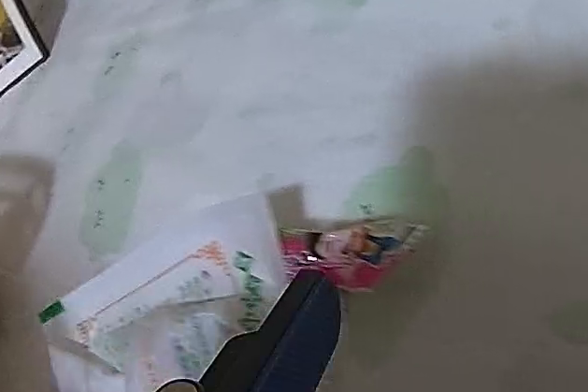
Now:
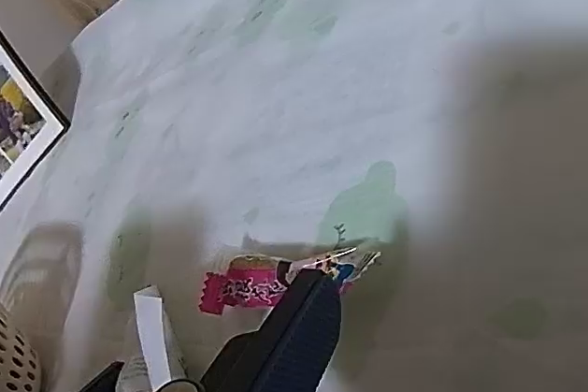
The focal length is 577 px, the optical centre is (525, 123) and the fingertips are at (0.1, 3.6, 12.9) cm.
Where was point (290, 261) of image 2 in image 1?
[317, 233]
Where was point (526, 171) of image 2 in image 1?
[580, 178]
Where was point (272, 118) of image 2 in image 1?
[296, 82]
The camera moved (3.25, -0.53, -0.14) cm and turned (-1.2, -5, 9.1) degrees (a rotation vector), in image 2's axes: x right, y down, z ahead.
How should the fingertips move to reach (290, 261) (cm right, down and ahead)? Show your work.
Match in image 1: (317, 233)
Lens distortion: too large to triangulate
Depth by eye ≈ 17.5 cm
Right of the camera ≈ -7.7 cm
Down from the camera ≈ 4.6 cm
From the fingertips = (right, down, depth) − fingertips = (-7.7, 4.6, 17.5) − (0.1, 3.6, 12.9) = (-7.8, 1.0, 4.6) cm
If I closed now, would that point be between the fingertips? no
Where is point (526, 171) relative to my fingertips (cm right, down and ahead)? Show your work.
Match in image 1: (580, 178)
Lens distortion: small
Without the rotation = (580, 178) rotated by (1.2, 5, -9.1) degrees = (638, 153)
Shift in x = 638 − 526 = 112 px
Pixels from centre = 638 − 525 = 113 px
Depth = (focal length × move right − pixels from centre × move ahead) / shift = (577 × 3.25 − 113 × (-0.14)) / 112 = (1875.25 − (-15.82)) / 112 = 1891.07 / 112 = 16.9 cm
Right of the camera = (x − centre x) × depth / focal length = (526 − 525) × 16.9 / 577 = 0.0 cm
Down from the camera = (y − centre y) × depth / focal length = (171 − 123) × 16.9 / 577 = 1.4 cm
From the fingertips = (right, down, depth) − fingertips = (0.0, 1.4, 16.9) − (0.1, 3.6, 12.9) = (-0.1, -2.2, 4.0) cm
If I closed now, would that point be between the fingertips? no
